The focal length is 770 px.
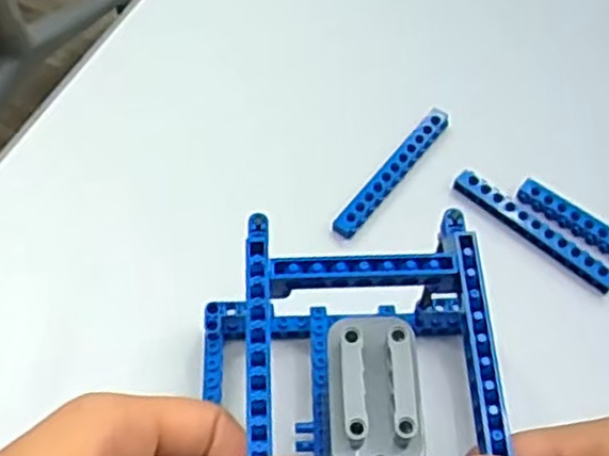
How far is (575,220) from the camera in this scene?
1.312 ft

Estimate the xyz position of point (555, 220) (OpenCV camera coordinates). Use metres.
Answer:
(0.132, -0.004, 0.404)

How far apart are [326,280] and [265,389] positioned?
0.05 metres

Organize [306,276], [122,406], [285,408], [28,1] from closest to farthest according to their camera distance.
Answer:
[122,406] < [306,276] < [285,408] < [28,1]

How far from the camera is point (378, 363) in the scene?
265 mm

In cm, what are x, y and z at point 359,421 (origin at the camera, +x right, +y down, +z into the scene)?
(1.8, 6.3, 25.1)

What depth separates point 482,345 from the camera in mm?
250

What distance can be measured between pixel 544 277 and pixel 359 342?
0.556ft

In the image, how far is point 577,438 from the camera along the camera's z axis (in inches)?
9.36

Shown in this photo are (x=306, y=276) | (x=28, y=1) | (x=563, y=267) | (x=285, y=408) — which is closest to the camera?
(x=306, y=276)

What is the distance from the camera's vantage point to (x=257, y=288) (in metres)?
0.26

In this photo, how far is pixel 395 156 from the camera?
1.364 ft

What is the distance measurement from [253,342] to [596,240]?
0.739 ft

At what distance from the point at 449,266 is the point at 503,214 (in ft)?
0.49

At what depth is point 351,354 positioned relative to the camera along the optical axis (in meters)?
0.26

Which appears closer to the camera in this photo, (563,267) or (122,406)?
(122,406)

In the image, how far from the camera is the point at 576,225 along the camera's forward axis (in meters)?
0.40

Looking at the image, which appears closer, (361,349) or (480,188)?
(361,349)

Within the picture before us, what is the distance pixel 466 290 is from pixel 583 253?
0.514ft

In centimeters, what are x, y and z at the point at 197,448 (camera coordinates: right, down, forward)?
(-3.4, 6.9, 24.2)

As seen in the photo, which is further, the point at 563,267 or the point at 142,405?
the point at 563,267

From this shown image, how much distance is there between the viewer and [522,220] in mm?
400
